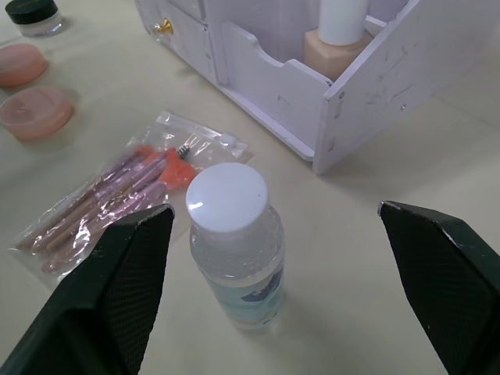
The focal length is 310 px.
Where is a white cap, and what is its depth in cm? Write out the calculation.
Pixel: (227, 195)
Endpoints: (201, 173), (253, 225)
Apparent size = √((253 - 201)² + (225 - 173)²) = 74 px
Real size ≈ 2.0 cm
Distance from the camera = focal length · real size / apparent size = 310 · 2.0 / 74 = 8.4 cm
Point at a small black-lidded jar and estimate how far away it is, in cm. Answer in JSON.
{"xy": [32, 16], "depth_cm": 34.6}
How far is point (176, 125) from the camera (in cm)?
24.6
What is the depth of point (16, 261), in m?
0.18
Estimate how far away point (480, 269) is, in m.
0.06
